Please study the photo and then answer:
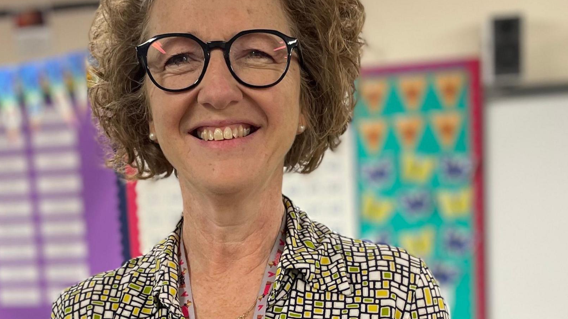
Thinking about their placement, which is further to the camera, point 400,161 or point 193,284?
point 400,161

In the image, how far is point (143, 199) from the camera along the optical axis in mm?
2158

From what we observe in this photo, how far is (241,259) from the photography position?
0.80 m

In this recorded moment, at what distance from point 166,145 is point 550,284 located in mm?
1983

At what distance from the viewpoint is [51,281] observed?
248 cm

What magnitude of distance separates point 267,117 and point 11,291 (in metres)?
2.33

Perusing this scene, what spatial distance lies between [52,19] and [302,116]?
199 cm

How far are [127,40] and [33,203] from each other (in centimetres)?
193

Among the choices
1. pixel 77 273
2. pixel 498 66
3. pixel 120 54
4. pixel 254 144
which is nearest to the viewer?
pixel 254 144

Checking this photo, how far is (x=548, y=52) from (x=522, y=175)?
506 millimetres

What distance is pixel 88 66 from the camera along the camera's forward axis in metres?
0.94

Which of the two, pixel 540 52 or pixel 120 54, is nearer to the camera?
pixel 120 54

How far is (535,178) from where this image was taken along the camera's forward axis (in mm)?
2140

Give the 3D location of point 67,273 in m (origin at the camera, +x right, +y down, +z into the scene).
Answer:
(-1.01, 0.53, 2.47)

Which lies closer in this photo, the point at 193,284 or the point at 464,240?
the point at 193,284

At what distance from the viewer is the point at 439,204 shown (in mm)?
2246

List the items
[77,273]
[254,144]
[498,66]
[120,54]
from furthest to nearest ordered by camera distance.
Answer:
[77,273], [498,66], [120,54], [254,144]

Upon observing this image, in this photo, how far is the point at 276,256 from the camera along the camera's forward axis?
798 millimetres

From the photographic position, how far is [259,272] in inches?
31.3

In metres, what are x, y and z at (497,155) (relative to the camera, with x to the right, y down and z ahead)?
(0.87, -0.02, 2.16)

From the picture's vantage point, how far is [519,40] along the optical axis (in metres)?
2.02

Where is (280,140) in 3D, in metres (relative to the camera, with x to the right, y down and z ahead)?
(0.00, -0.03, 0.71)

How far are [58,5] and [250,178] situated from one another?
2.05 metres
